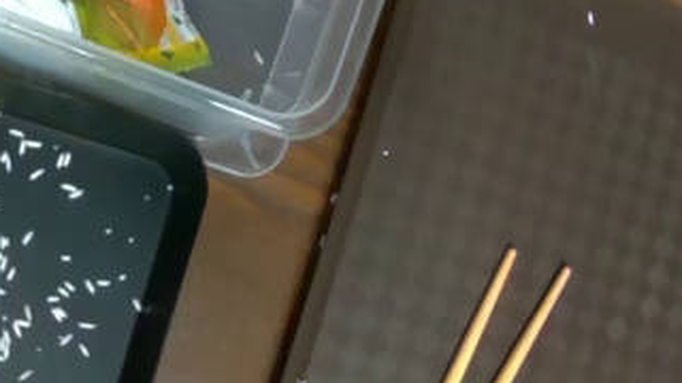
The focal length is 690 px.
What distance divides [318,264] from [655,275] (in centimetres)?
19.4

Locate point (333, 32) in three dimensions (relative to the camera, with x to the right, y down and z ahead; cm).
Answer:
(-0.4, -6.0, 26.1)

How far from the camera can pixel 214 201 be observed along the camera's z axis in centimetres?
32.2

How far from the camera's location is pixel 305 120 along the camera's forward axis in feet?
0.76

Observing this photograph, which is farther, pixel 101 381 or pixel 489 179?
pixel 489 179

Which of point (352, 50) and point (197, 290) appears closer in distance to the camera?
point (352, 50)

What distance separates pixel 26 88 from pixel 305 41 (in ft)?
0.43

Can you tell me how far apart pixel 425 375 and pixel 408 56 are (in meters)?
0.16

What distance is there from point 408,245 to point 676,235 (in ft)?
0.54

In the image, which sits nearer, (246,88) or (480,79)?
(246,88)

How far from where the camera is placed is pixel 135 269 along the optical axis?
0.30 m

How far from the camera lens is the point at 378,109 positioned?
35.1 cm

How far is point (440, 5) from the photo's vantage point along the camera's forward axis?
368 mm

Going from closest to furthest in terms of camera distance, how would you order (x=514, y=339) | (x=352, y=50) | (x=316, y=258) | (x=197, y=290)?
1. (x=352, y=50)
2. (x=197, y=290)
3. (x=316, y=258)
4. (x=514, y=339)

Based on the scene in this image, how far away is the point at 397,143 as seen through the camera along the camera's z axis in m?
0.35

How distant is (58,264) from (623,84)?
31.4cm

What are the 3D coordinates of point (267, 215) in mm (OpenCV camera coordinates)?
(-36, 12, 330)

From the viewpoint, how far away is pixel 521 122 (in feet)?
1.24

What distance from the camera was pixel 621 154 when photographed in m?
0.40

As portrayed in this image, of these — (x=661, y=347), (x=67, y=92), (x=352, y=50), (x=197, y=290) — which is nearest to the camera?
(x=352, y=50)

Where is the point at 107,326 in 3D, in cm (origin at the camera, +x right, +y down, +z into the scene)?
(-10.4, 6.0, 29.9)

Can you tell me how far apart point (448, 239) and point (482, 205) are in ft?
0.09

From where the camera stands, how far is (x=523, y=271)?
1.222ft
